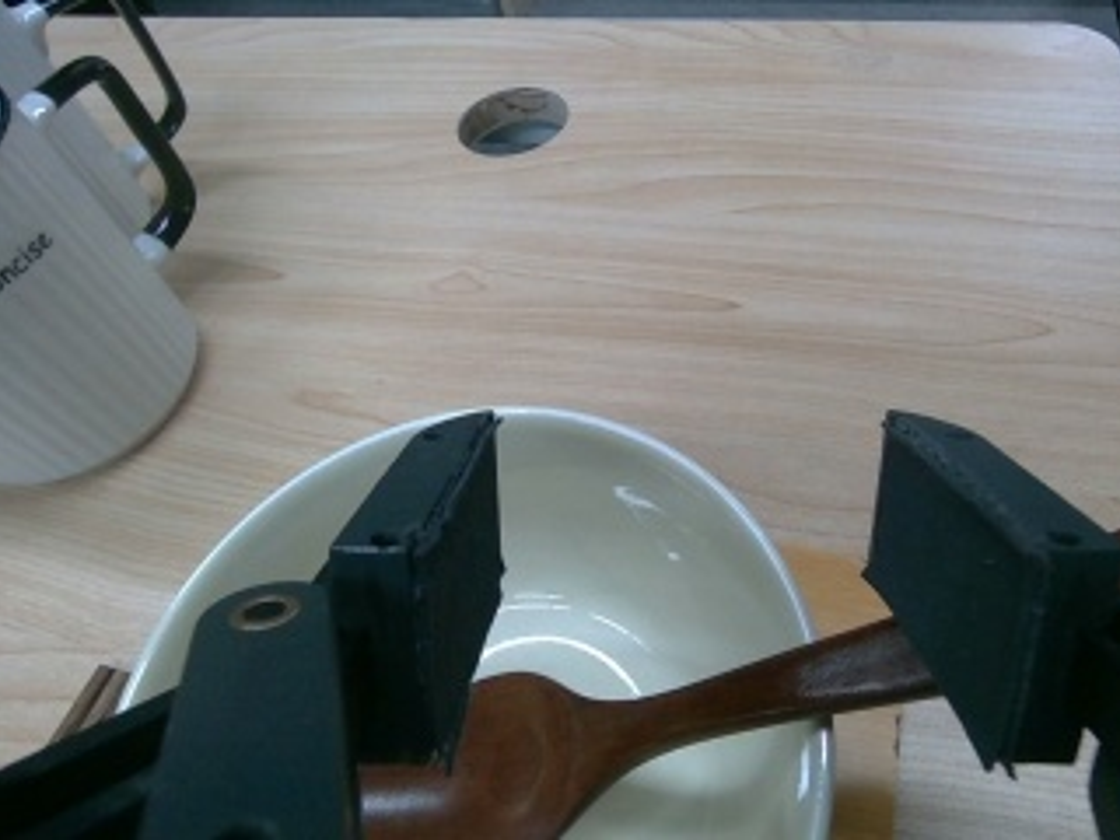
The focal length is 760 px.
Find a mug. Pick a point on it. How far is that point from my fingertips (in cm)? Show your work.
Where the fingertips would meet: at (684, 463), depth ≈ 11.2 cm
Mug: at (40, 337), depth ≈ 20.9 cm
Forward = object depth - fingertip depth = 20.9 - 11.2 = 9.7 cm
Right of the fingertips ≈ -17.1 cm
Down from the fingertips ≈ -2.9 cm
Straight-line distance = sqrt(forward^2 + right^2 + down^2) = sqrt(9.7^2 + (-17.1)^2 + (-2.9)^2) = 19.9 cm
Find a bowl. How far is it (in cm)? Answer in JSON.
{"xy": [649, 589], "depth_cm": 17.2}
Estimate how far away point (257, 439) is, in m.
0.250
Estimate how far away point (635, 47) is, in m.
0.355
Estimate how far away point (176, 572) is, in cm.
22.5
